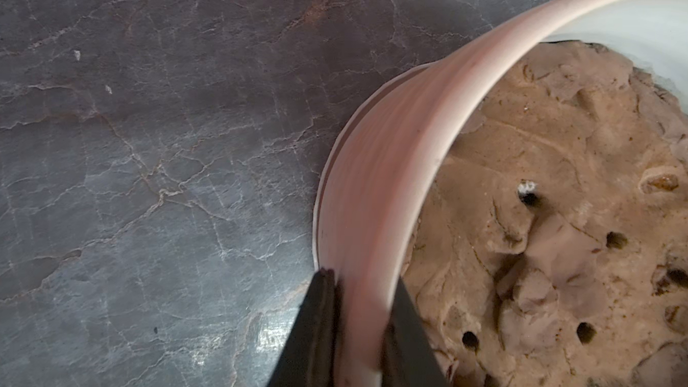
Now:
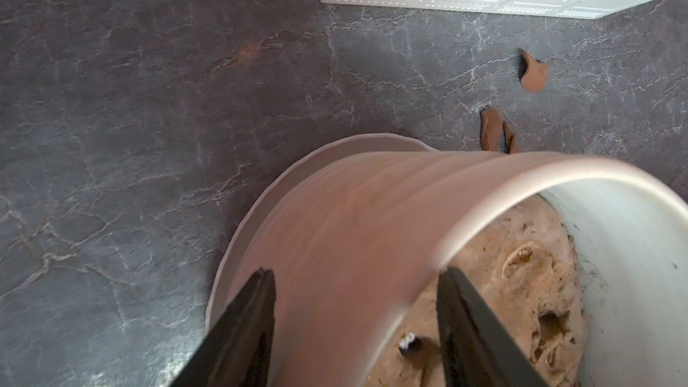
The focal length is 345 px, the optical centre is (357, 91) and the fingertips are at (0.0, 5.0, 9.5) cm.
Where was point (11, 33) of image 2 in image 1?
[125, 9]
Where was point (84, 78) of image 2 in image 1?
[180, 43]
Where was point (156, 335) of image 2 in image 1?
[249, 265]
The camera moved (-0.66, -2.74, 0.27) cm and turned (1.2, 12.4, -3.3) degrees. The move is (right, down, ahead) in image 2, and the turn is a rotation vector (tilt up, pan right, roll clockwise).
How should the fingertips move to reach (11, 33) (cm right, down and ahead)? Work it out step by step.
Same point in image 1: (125, 9)
Lens distortion: small
Without the rotation = (125, 9) rotated by (-1.2, -12.4, 3.3) degrees = (4, -17)
Shift in y = -17 - 33 = -50 px
Pixels from centre = -17 - 91 = -108 px
Depth = (focal length · move down - pixels from centre · move ahead) / shift = (345 · (-2.74) - (-108) · 0.27) / (-50) = (-945.3 - (-29.16)) / (-50) = -916.14 / (-50) = 18.3 cm
Right of the camera ≈ -18.4 cm
Down from the camera ≈ -2.9 cm
From the fingertips = (right, down, depth) - fingertips = (-18.4, -2.9, 18.3) - (0.0, 5.0, 9.5) = (-18.4, -7.9, 8.8) cm
Between the fingers? no
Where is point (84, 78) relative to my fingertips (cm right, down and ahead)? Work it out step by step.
Same point in image 1: (180, 43)
Lens distortion: small
Without the rotation = (180, 43) rotated by (-1.2, -12.4, 3.3) degrees = (76, 30)
Shift in y = 30 - 78 = -48 px
Pixels from centre = 30 - 91 = -61 px
Depth = (focal length · move down - pixels from centre · move ahead) / shift = (345 · (-2.74) - (-61) · 0.27) / (-48) = (-945.3 - (-16.47)) / (-48) = -928.83 / (-48) = 19.4 cm
Right of the camera = (x - centre x) · depth / focal length = (84 - 357) · 19.4 / 345 = -15.4 cm
Down from the camera = (y - centre y) · depth / focal length = (78 - 91) · 19.4 / 345 = -0.7 cm
From the fingertips = (right, down, depth) - fingertips = (-15.4, -0.7, 19.4) - (0.0, 5.0, 9.5) = (-15.4, -5.7, 9.9) cm
Between the fingers? no
